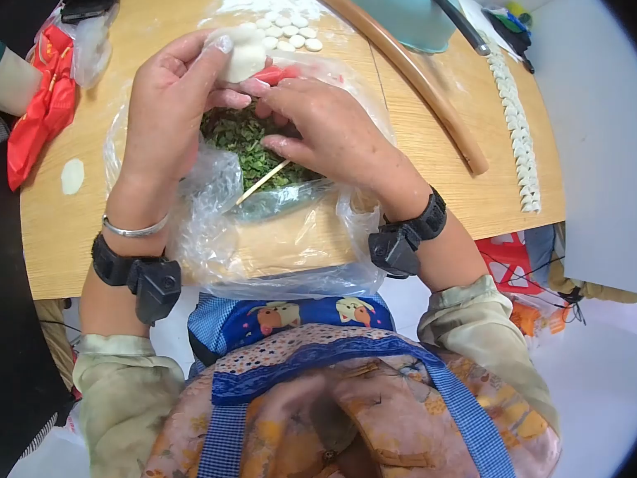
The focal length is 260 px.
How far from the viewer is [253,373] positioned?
0.210 m

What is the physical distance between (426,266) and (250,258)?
7.65 inches

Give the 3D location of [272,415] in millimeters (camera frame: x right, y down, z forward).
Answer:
(-31, 125, 146)

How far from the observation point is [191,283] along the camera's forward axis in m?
0.247

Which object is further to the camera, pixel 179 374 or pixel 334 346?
pixel 179 374

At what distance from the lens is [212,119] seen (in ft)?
0.719

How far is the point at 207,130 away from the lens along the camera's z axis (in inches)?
8.68

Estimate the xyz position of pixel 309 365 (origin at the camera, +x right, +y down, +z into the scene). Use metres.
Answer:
(-0.007, 0.106, 0.195)

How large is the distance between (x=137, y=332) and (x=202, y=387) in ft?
0.297

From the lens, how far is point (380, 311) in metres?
0.437

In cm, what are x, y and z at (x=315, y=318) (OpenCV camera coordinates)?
(-0.4, 11.5, 36.0)

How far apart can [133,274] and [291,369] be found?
0.157 meters

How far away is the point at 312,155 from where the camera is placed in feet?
0.682

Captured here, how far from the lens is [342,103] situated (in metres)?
0.187

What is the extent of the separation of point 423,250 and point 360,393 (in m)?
0.157

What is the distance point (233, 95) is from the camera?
0.545 ft

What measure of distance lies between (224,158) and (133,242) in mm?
108

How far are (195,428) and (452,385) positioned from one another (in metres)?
0.225

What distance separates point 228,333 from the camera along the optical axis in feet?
1.172
